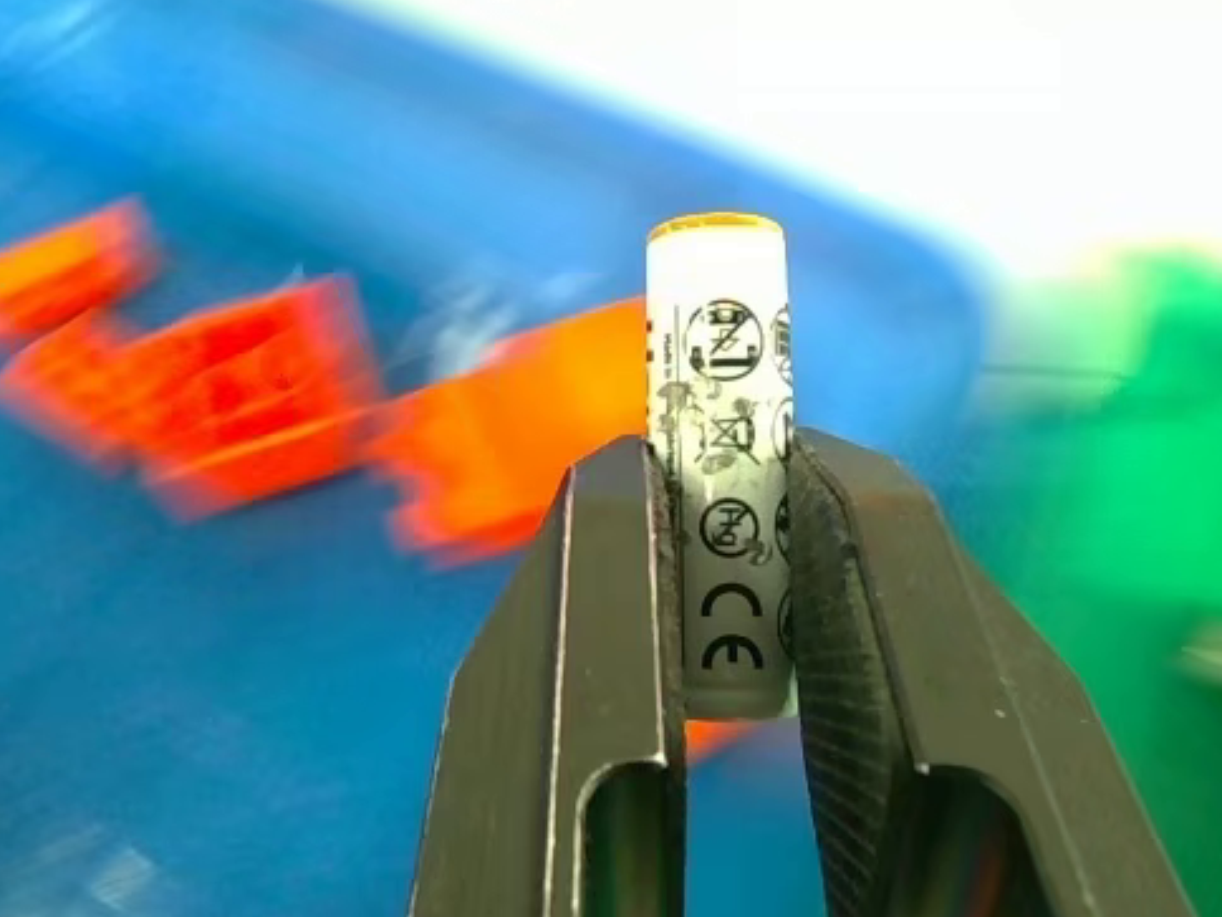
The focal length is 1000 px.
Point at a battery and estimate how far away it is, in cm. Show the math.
Location: (718, 266)
Edges: (719, 213), (719, 718)
Size in the image = 718 - 213 = 505 px
True size ≈ 4.8 cm
Distance from the camera = focal length × true size / size in the image = 1000 × 4.8 / 505 = 9.5 cm
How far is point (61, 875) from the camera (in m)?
0.149
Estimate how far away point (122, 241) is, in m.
0.205
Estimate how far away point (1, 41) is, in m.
0.229
